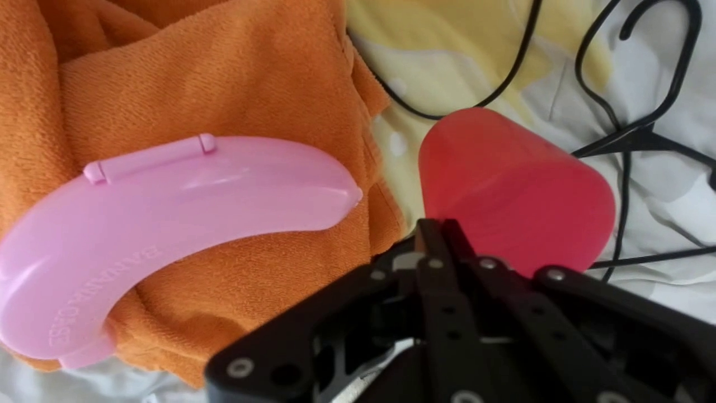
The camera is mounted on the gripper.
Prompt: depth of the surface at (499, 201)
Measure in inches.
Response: 7 inches

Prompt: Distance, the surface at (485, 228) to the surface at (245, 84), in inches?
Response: 6 inches

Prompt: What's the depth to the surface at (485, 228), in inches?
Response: 7 inches

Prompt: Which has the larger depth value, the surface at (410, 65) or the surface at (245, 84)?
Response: the surface at (410, 65)

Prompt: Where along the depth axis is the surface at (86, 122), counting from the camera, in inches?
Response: 8 inches

